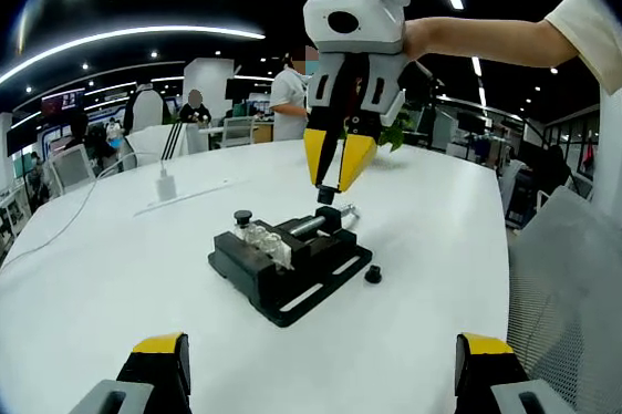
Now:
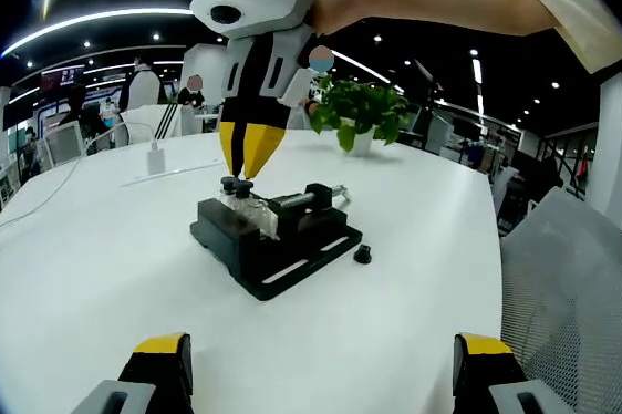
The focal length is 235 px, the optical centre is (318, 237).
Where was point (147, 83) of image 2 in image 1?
[151, 102]
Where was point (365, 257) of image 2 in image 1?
[376, 277]
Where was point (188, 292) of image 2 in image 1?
[213, 323]
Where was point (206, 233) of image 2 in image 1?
[224, 264]
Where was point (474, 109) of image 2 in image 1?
[476, 101]
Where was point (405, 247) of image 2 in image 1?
[414, 262]
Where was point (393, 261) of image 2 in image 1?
[403, 279]
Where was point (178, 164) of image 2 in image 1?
[189, 189]
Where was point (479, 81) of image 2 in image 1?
[479, 74]
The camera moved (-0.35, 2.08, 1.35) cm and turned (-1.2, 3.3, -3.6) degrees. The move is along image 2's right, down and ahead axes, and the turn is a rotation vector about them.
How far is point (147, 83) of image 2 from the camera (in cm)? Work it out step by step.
Same point in image 1: (151, 102)
Lens distortion: too large to triangulate
Depth ≈ 127.4 cm
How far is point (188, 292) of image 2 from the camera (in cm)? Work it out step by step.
Same point in image 1: (213, 323)
Lens distortion: too large to triangulate
Depth ≈ 16.1 cm
